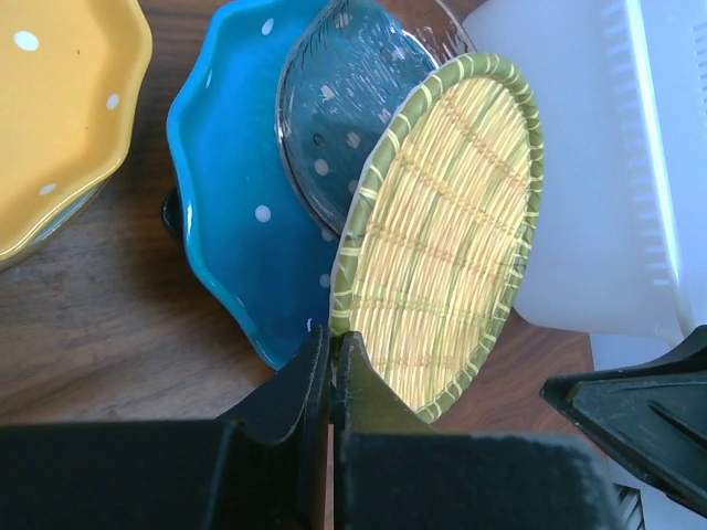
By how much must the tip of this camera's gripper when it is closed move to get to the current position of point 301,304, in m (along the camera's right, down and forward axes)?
(-0.019, -0.008, 0.050)

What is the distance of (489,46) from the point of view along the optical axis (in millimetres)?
332

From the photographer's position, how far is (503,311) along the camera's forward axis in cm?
26.3

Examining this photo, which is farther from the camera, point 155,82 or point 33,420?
point 155,82

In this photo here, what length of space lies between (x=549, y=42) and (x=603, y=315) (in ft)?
0.670

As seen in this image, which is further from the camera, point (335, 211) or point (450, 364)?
point (450, 364)

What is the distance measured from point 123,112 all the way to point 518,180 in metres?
0.193

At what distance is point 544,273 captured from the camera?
0.353m

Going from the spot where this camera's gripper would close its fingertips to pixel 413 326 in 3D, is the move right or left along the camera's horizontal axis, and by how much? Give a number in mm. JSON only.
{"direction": "right", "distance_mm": 33}

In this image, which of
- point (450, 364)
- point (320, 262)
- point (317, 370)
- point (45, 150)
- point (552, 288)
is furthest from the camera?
point (552, 288)

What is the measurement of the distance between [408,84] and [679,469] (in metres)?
0.235

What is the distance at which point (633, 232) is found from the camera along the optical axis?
0.280 metres

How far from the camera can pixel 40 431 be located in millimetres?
33

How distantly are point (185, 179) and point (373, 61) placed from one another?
0.430 feet

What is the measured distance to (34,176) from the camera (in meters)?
0.155

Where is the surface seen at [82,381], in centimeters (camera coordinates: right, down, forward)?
(-12.1, 4.9, 18.5)

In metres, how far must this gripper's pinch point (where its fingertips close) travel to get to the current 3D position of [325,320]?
0.060

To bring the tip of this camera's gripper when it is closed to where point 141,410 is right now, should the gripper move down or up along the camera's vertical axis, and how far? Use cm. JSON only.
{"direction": "down", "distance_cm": 4.2}

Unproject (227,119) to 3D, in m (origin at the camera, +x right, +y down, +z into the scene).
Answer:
(-0.055, -0.061, 0.177)

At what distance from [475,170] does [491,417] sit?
25.9 centimetres

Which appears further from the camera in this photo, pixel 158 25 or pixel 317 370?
pixel 158 25

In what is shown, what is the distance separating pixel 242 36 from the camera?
0.179 meters

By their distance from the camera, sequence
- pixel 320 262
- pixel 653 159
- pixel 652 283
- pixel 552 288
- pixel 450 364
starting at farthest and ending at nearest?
1. pixel 552 288
2. pixel 652 283
3. pixel 653 159
4. pixel 450 364
5. pixel 320 262

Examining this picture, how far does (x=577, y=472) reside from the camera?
31 millimetres

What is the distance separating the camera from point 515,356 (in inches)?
16.32

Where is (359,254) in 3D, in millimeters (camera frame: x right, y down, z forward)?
(0, -5, 140)

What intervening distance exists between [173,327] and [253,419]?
0.156 metres
